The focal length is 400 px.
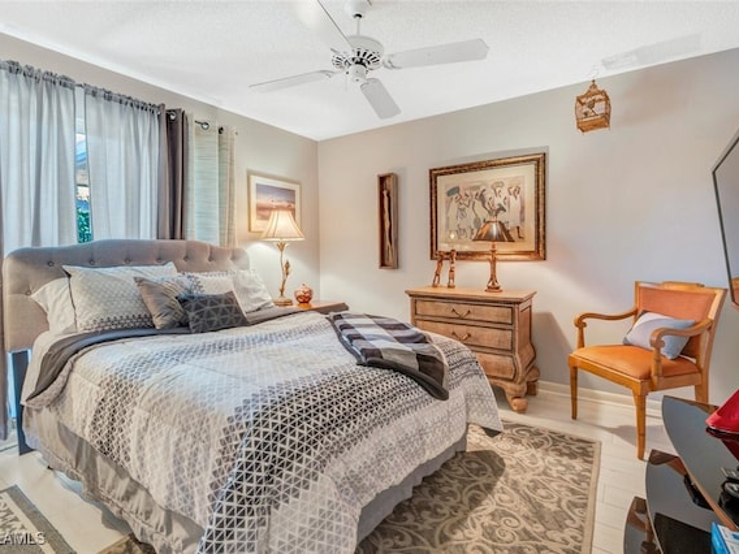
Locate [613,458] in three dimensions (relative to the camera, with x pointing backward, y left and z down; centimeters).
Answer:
(-229, -140, 104)

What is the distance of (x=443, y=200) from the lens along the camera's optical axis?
12.3 ft

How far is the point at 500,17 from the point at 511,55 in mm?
473

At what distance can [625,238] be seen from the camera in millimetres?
2967

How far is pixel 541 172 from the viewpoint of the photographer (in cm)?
323

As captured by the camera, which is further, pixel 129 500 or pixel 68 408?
pixel 68 408

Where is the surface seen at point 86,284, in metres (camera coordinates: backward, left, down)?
(-2.32, 1.63, 0.04)

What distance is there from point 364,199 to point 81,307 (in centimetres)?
275

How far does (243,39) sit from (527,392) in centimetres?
327

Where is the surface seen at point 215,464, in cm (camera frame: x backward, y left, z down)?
(-121, 47, 57)

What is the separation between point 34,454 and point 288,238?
2.27 metres

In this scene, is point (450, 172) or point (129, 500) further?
point (450, 172)

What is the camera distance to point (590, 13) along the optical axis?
217cm

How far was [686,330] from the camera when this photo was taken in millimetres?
2321

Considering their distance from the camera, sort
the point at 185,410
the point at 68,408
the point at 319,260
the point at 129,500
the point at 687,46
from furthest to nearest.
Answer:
the point at 319,260 > the point at 687,46 > the point at 68,408 > the point at 129,500 > the point at 185,410

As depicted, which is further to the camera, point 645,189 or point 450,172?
point 450,172

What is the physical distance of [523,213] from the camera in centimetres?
334

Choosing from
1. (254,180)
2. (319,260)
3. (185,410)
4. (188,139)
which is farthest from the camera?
(319,260)

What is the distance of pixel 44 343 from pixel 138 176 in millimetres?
1383

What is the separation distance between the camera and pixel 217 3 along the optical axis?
208 centimetres

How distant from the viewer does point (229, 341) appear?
205 cm

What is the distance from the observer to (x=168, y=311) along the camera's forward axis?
7.78 ft

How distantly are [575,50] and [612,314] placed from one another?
1.88 m
